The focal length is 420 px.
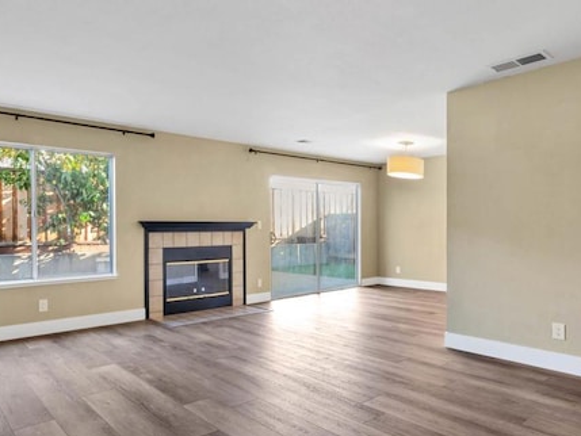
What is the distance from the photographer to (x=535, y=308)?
385 cm

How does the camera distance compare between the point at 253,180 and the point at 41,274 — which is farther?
the point at 253,180

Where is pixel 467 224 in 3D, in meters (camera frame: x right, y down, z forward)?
(1.66, 0.07, 4.26)

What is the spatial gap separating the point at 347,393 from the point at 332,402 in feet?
0.71

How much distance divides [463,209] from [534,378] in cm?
157

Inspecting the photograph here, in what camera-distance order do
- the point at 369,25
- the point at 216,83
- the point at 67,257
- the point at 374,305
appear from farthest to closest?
1. the point at 374,305
2. the point at 67,257
3. the point at 216,83
4. the point at 369,25

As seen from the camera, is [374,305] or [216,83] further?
[374,305]

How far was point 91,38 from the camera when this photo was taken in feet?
9.38

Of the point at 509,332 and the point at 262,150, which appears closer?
the point at 509,332

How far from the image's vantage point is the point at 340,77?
153 inches

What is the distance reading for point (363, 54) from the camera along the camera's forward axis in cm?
340

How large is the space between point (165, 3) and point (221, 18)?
36cm

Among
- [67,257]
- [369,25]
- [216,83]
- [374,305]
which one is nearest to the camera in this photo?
[369,25]

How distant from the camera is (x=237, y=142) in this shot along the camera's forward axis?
655cm

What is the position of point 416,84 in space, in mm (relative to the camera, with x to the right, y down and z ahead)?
(1129, -1212, 4142)

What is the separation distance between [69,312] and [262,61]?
3.50 meters

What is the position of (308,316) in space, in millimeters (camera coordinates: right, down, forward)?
(222, 1346, 5761)

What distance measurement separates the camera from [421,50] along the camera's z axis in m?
3.37

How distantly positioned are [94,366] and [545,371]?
3.77 metres

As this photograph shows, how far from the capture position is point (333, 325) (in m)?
5.21

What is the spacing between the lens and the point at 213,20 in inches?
107

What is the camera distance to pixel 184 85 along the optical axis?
387cm

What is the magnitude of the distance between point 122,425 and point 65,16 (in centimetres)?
254
